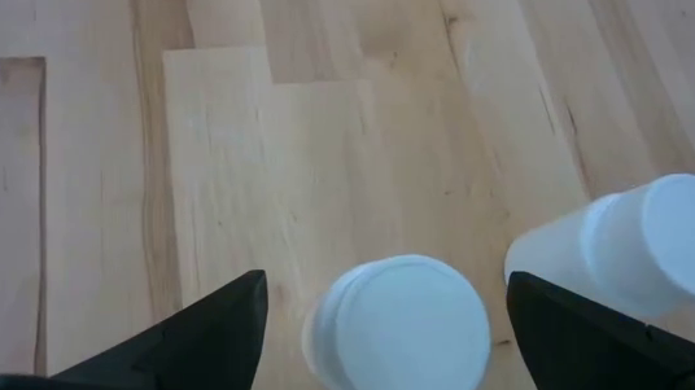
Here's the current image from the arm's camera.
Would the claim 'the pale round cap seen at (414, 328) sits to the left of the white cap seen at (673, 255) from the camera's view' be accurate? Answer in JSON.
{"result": "yes"}
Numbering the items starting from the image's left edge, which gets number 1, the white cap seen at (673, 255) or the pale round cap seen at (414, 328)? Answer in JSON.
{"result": "the pale round cap"}
